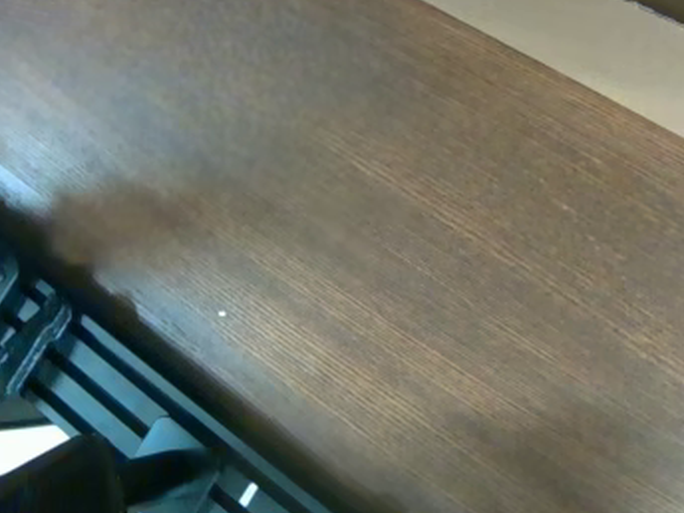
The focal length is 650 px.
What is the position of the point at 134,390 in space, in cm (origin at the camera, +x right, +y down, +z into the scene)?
(-11.2, 7.3, 37.5)

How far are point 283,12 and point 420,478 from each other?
0.916ft

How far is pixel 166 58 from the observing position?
0.420m

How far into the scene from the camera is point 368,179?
14.15 inches

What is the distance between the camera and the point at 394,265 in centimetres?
34.7

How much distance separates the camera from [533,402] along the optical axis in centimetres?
31.1

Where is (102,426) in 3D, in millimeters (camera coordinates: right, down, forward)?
(-130, 93, 380)

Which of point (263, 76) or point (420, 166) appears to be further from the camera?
point (263, 76)

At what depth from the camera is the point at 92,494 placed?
9.5 cm

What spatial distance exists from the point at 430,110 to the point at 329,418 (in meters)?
0.175

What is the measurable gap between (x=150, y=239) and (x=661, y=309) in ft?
0.954

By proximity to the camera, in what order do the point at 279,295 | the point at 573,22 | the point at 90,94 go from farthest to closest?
the point at 90,94, the point at 279,295, the point at 573,22

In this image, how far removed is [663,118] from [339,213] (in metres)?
0.177

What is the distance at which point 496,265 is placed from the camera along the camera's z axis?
327 millimetres

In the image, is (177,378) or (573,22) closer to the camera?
(573,22)

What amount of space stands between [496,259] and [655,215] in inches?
3.23

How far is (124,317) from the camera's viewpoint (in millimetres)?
403

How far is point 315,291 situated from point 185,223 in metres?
0.093

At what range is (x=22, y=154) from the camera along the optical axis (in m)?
0.449

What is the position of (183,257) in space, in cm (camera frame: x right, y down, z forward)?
(-9.1, 0.0, 39.4)

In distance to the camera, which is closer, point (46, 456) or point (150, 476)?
point (46, 456)

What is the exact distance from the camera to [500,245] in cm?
32.8

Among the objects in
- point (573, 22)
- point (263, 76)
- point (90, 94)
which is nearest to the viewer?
point (573, 22)
